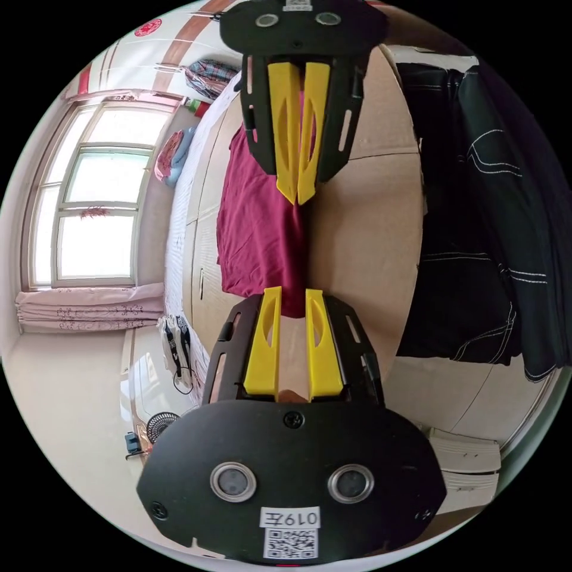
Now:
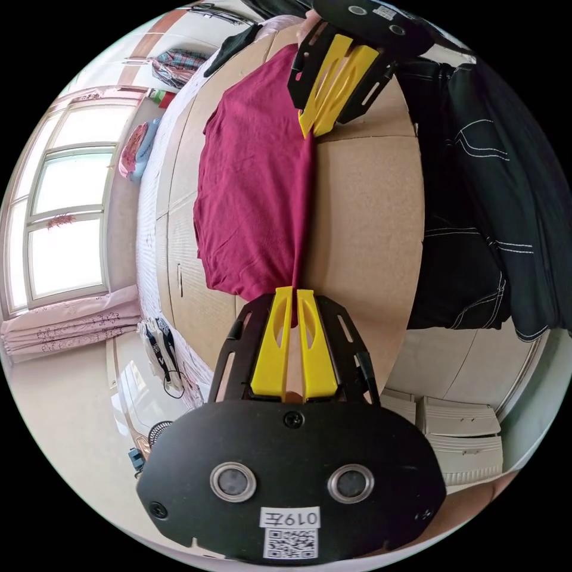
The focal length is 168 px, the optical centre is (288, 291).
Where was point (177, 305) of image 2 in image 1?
[196, 306]
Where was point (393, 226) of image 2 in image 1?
[388, 244]
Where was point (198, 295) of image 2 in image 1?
[214, 299]
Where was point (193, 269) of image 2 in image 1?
[213, 275]
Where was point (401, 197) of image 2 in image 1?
[398, 214]
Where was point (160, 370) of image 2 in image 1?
[173, 365]
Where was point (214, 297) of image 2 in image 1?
[227, 301]
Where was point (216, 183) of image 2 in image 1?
[237, 198]
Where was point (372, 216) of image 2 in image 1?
[368, 234]
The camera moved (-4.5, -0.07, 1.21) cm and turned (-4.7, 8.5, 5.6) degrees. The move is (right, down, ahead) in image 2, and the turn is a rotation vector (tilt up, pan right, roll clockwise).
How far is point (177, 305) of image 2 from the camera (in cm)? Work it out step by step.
Match in image 1: (196, 306)
Lens distortion: too large to triangulate
Depth by eye ≈ 77.7 cm
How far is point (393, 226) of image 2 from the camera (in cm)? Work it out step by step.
Match in image 1: (388, 244)
Lens distortion: too large to triangulate
Depth by eye ≈ 18.2 cm
